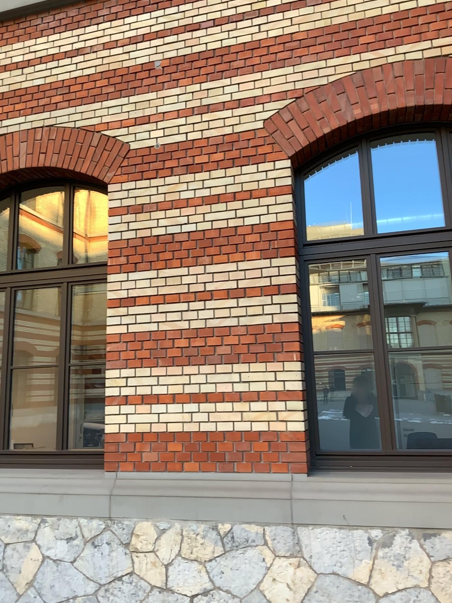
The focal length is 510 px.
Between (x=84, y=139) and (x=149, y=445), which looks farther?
(x=84, y=139)

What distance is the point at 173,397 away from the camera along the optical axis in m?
3.90

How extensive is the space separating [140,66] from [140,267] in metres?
1.84

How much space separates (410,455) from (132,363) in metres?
2.16

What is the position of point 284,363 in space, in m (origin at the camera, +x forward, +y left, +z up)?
(3.72, -0.43, -0.45)

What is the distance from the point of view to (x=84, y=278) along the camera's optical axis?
4575 mm

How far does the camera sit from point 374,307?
3.86 meters

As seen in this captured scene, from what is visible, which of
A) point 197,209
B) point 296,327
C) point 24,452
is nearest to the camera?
point 296,327

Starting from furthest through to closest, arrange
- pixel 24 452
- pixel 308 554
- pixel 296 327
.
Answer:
pixel 24 452 > pixel 296 327 > pixel 308 554

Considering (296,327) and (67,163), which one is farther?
(67,163)

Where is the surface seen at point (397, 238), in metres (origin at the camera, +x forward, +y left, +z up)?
(3.91, -1.31, 0.48)

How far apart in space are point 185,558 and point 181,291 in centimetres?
192

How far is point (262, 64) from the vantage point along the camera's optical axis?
4149mm

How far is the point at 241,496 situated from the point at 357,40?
3534 mm

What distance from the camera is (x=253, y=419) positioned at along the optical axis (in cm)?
373

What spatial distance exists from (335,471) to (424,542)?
0.67m

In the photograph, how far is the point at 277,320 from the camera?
12.5 feet

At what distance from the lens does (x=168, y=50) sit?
14.5ft

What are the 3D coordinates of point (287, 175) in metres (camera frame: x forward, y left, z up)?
(3.93, -0.47, 0.97)

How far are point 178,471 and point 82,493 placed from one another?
77cm

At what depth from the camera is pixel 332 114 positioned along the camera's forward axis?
3.91 meters

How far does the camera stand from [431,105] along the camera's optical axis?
3744 millimetres

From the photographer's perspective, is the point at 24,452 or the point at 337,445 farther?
the point at 24,452
